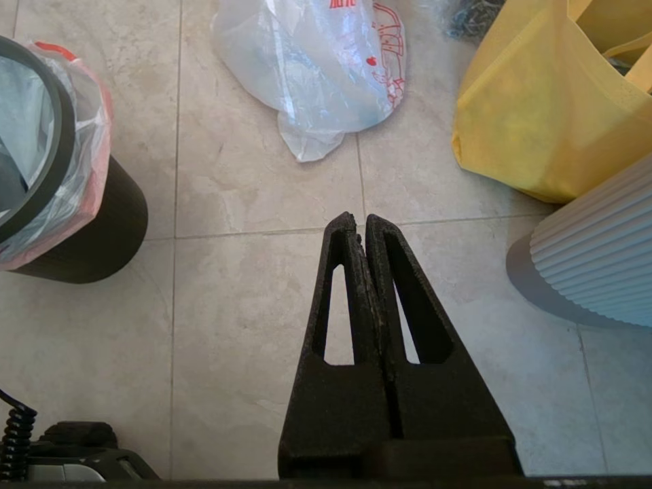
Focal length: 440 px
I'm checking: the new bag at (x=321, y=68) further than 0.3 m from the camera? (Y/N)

Y.

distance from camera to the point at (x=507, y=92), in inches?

Estimated at 23.2 in.

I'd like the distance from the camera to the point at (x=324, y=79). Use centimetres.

The depth is 65.3 cm.

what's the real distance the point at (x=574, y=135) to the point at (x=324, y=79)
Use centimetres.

Around 35.0 cm, point to point.

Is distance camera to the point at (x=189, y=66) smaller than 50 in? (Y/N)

Y.

